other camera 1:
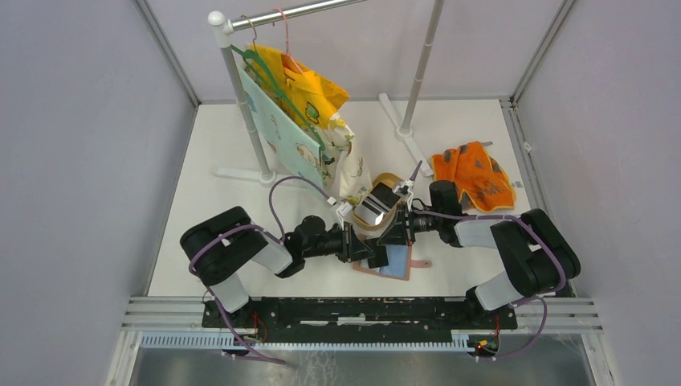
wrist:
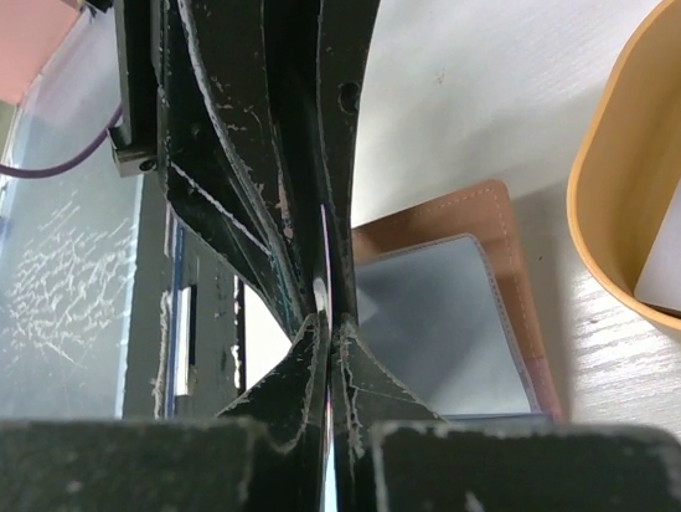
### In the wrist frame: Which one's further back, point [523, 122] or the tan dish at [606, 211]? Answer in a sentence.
Measured from the camera, the farther of point [523, 122] and the tan dish at [606, 211] is point [523, 122].

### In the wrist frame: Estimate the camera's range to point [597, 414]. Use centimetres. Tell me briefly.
Point [597, 414] sits 16.3cm from the camera.

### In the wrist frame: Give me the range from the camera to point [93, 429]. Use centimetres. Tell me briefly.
The image puts point [93, 429] at a depth of 3.3cm.

